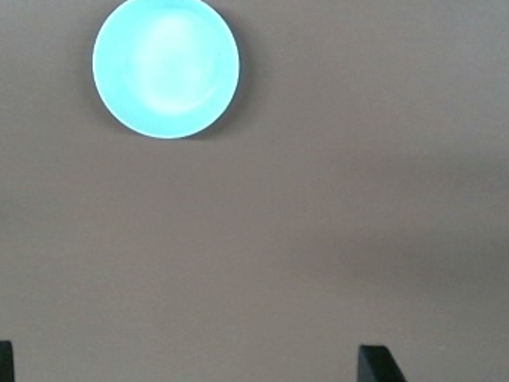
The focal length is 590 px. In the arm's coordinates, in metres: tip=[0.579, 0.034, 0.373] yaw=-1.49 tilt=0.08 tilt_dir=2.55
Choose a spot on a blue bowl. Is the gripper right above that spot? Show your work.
Blue bowl: pixel (167, 66)
Spot straight below the gripper: (234, 135)
Gap right in the image ≈ -0.058 m
Gap up in the image ≈ 0.064 m
Image right, in the arm's axes = (cos(yaw), sin(yaw)) = (cos(-1.49), sin(-1.49)) = (0.081, -0.997)
Image up, in the arm's axes = (-sin(yaw), cos(yaw)) = (0.997, 0.081)
Move = gap right × image right + gap up × image up = -0.058 × (0.081, -0.997) + 0.064 × (0.997, 0.081) = (0.059, 0.063) m
New position = tip + move = (0.579, 0.034) + (0.059, 0.063) = (0.638, 0.097) m
Distance to move = √(0.059² + 0.063²) = 0.086 m
Lined up (within 0.02 m)? 0.086 ≥ 0.02, so no
